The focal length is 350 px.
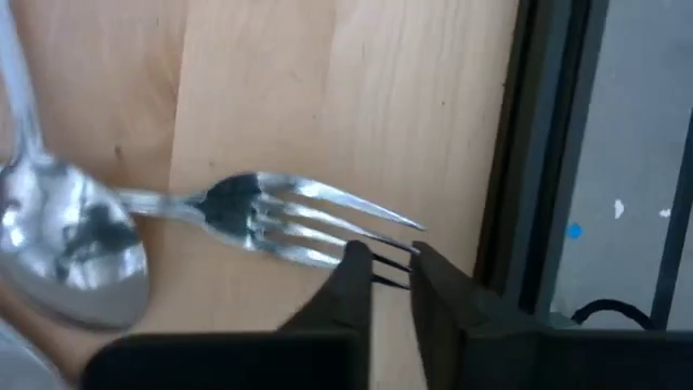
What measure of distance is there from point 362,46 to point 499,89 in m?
0.049

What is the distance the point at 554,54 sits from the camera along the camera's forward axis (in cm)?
11.3

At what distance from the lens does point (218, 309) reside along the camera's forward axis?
0.113 metres

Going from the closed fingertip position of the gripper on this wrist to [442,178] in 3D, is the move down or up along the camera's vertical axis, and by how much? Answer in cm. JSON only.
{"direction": "up", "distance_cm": 2.5}

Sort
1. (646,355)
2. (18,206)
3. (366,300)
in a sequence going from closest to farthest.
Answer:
(646,355), (366,300), (18,206)

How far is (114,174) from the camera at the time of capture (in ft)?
0.345

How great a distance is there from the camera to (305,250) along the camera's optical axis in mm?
114

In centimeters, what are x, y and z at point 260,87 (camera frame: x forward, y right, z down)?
(10.9, -2.7, -3.4)

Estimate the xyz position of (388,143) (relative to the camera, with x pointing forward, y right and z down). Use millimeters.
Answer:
(115, 13, -17)

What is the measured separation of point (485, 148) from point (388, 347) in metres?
0.076

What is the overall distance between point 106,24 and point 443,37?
0.103 m

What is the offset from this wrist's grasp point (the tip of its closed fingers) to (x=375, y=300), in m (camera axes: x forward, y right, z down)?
(0.009, -0.002, 0.016)

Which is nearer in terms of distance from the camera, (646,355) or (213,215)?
(646,355)

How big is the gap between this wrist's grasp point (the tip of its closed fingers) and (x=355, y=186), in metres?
0.024

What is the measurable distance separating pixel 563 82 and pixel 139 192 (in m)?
0.139

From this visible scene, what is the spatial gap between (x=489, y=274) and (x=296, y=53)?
0.098 m

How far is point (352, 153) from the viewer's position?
0.114 metres

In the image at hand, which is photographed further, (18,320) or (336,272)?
(18,320)

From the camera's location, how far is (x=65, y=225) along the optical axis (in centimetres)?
10.4

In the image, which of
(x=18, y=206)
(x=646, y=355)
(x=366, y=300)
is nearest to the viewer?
(x=646, y=355)

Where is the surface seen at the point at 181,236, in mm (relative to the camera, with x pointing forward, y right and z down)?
(109, -52, 12)

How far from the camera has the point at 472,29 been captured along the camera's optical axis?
4.55 inches

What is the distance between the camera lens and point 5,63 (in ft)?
0.323

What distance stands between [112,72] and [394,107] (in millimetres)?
86

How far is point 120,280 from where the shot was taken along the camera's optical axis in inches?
4.25

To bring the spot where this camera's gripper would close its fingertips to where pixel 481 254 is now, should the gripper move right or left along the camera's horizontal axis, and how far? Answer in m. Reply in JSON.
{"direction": "right", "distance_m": 0.035}

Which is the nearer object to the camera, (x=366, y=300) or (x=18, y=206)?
(x=366, y=300)
